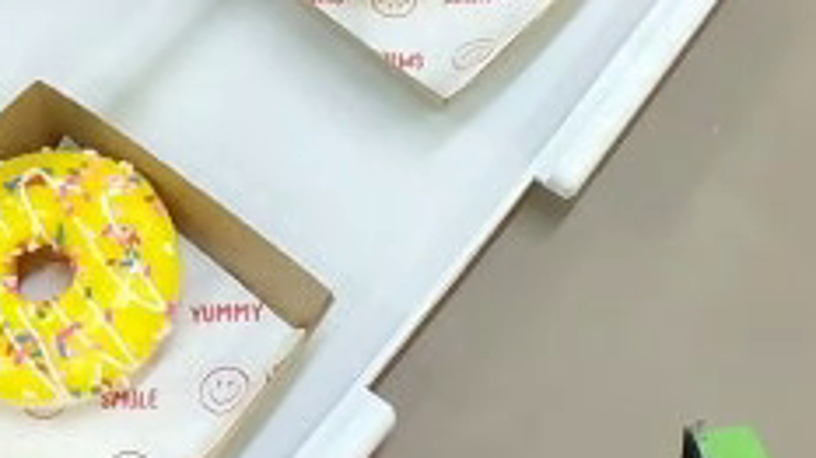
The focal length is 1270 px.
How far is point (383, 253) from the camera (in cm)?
45.4
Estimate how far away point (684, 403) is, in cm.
42.8
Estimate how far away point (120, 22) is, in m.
0.510
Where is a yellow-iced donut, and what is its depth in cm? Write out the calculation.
Position in the image: (82, 215)
Opposite edges: (49, 152), (49, 407)
Size in the image = 407 - 152 = 255 px
Physical size ≈ 9.2 cm
Depth = focal length * physical size / size in the image = 1270 * 9.2 / 255 = 45.8 cm
